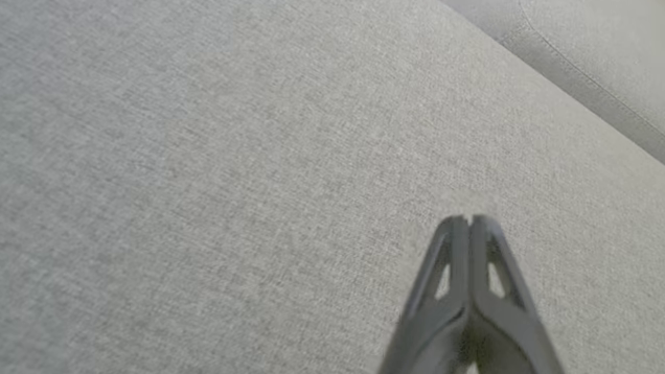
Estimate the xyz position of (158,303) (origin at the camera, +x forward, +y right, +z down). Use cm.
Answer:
(16.4, -4.9, 3.4)

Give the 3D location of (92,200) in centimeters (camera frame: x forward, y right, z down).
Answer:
(17.5, -7.0, 0.4)

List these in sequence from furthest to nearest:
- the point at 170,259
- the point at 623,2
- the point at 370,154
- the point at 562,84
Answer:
the point at 623,2 > the point at 562,84 > the point at 370,154 > the point at 170,259

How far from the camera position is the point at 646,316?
247 mm

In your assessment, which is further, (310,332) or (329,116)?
(329,116)

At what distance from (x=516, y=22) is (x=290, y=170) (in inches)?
19.52

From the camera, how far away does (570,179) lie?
29.7 cm

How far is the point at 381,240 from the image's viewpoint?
0.678 ft

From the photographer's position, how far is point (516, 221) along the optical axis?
0.25 meters

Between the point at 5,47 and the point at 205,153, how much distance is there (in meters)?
0.07

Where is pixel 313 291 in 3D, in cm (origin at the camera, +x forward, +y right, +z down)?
(18.3, -0.6, 3.6)

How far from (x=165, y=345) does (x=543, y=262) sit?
0.17 m

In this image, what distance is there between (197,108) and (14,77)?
0.179 feet

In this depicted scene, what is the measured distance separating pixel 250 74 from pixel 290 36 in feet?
0.13

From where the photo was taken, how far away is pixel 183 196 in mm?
187

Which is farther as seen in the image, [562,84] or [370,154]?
[562,84]

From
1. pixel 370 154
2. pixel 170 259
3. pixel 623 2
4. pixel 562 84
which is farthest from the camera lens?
pixel 623 2

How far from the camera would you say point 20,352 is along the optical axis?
14.7cm

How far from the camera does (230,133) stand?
0.21 meters

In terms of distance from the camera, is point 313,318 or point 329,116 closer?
point 313,318

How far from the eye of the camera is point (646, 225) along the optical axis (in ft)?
1.01

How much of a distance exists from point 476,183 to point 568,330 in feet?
0.28

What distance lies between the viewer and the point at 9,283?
155 millimetres
